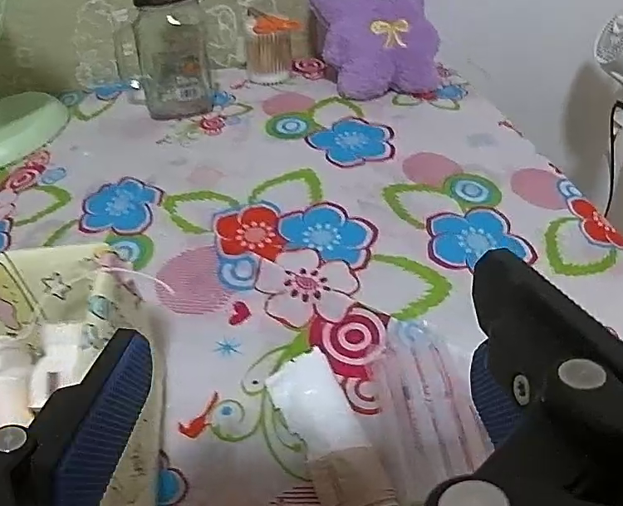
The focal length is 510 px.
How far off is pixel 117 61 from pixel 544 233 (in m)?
0.551

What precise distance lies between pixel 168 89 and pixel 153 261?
22.6 centimetres

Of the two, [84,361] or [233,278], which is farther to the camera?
[233,278]

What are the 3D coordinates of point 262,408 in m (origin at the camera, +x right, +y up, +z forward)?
(-0.026, -0.084, 0.268)

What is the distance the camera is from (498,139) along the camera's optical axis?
477mm

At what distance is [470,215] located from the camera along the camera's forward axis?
386 mm

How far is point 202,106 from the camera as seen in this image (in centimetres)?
52.9

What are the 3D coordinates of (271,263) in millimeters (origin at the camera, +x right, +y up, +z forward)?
(-27, -8, 347)

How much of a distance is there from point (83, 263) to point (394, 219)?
238 mm

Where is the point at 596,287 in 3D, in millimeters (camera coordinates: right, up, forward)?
(200, -29, 319)

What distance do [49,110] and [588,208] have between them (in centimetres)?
57.7

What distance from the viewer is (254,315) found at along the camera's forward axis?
1.043 ft

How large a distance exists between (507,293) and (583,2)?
2.652ft

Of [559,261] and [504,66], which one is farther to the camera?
[504,66]

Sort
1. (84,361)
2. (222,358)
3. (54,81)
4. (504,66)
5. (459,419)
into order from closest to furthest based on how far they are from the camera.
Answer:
(84,361), (459,419), (222,358), (54,81), (504,66)

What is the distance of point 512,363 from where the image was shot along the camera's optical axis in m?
0.076

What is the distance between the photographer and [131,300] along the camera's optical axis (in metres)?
0.228

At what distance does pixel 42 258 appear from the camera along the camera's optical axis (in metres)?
0.216

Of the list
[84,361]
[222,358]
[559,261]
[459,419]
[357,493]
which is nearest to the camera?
[84,361]

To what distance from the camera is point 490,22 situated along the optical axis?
67.0 centimetres

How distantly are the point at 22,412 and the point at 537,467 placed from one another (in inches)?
7.64

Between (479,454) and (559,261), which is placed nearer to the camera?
(479,454)

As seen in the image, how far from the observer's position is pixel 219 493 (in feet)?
0.753
